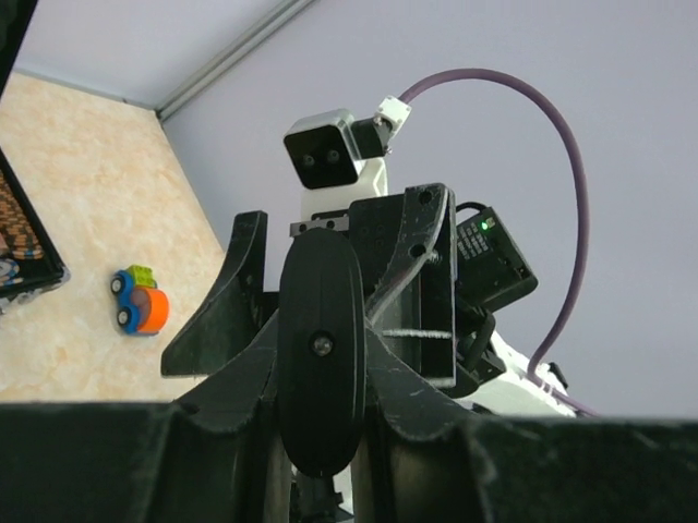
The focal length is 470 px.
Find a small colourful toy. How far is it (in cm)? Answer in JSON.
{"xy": [143, 302], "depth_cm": 63.7}
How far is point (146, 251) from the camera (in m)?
0.76
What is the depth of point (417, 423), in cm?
7.3
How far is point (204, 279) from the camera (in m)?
0.85
